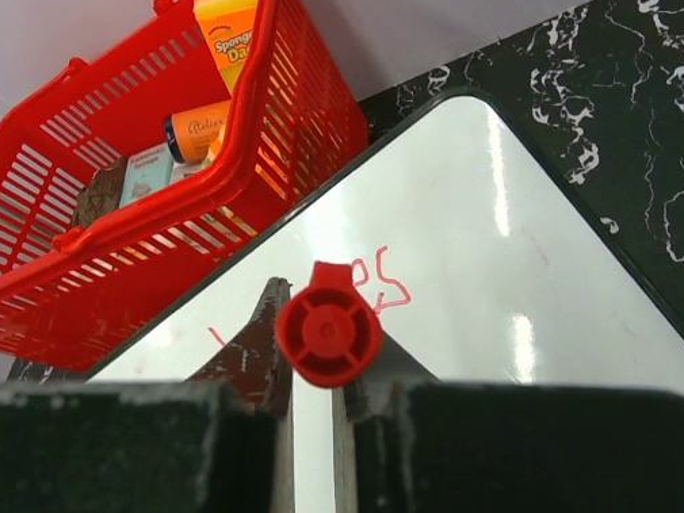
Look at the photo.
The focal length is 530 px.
The red marker at (329, 333) has a width of 1.5 cm.
Looking through the camera, the red marker at (329, 333) is about 8.1 cm away.
